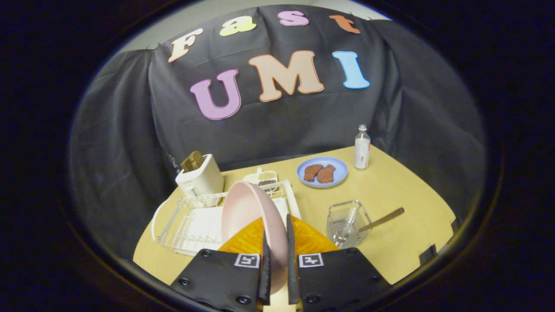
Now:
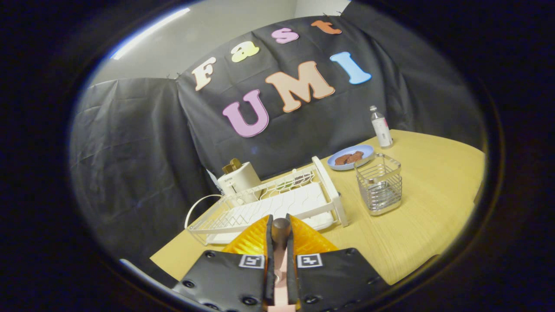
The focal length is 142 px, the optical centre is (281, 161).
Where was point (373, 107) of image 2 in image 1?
[361, 126]
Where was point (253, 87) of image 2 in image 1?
[232, 66]
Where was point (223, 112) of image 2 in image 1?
[191, 89]
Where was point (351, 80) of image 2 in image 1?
[346, 83]
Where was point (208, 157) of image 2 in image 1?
[167, 139]
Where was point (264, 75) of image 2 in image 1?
[250, 55]
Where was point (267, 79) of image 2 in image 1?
[251, 60]
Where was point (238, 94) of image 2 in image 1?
[213, 71]
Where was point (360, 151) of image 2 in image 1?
[332, 165]
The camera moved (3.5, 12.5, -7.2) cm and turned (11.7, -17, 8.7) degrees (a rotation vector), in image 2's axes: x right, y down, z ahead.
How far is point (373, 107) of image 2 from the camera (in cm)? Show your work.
In image 1: (361, 126)
Lens distortion: too large to triangulate
Depth by eye: about 43.1 cm
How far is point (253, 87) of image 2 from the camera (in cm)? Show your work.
In image 1: (232, 66)
Lens distortion: too large to triangulate
Depth by eye: about 77.1 cm
